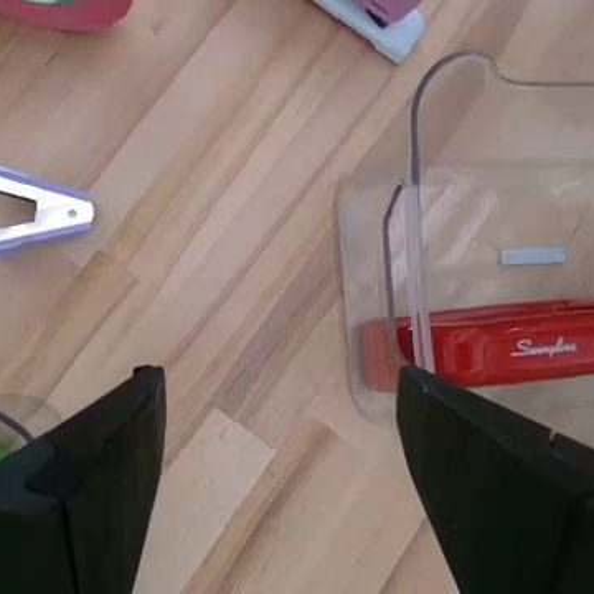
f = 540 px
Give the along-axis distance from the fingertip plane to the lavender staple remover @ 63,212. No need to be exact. Roughly 6 in.
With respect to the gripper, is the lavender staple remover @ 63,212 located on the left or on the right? Left.
